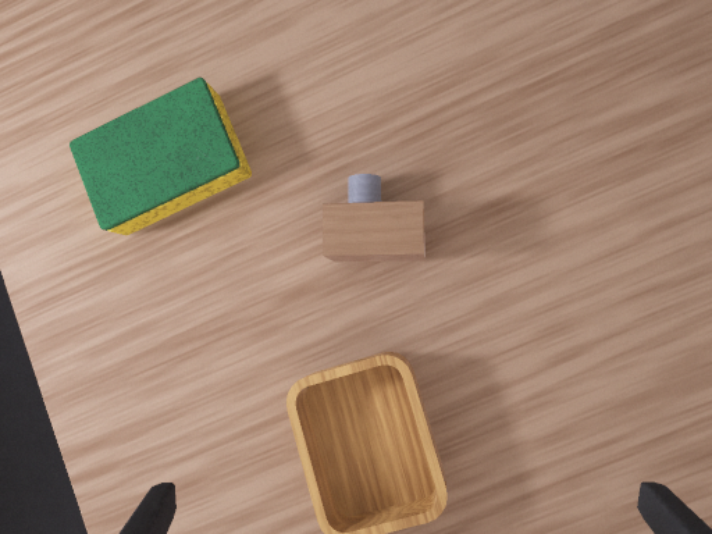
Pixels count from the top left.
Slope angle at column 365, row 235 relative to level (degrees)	0
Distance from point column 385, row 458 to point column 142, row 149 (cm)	26.3
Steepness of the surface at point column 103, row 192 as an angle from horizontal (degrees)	0
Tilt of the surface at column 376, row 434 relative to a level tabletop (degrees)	0
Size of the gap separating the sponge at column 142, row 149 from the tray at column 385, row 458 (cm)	14.4
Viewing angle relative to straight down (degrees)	9
